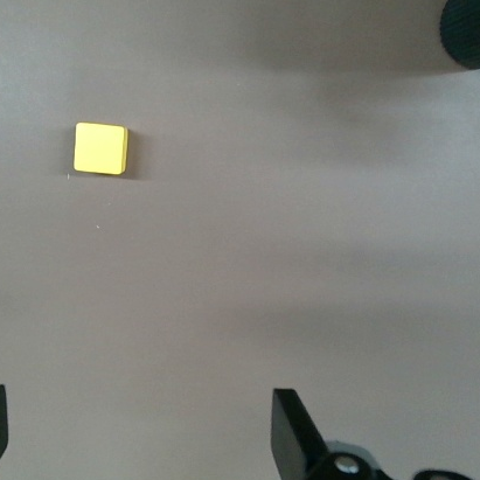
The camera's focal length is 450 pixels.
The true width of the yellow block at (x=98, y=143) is 5 cm.
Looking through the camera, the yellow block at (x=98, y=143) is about 46 cm away.
